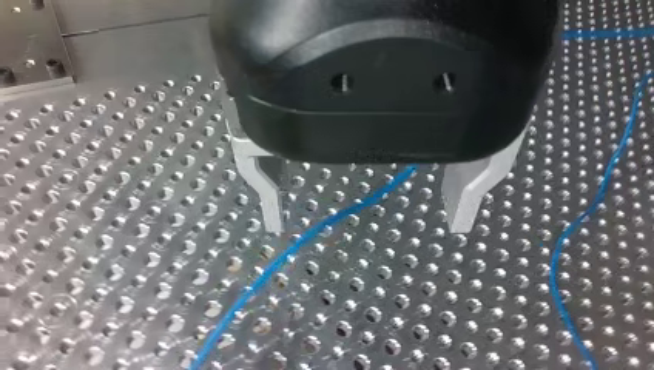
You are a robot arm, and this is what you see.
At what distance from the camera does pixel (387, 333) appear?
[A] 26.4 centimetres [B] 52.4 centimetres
A
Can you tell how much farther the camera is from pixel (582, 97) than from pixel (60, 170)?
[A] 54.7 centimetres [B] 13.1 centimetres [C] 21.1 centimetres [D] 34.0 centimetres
B
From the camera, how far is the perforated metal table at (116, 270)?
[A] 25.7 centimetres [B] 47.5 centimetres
A
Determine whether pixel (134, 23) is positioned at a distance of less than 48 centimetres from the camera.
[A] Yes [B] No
A
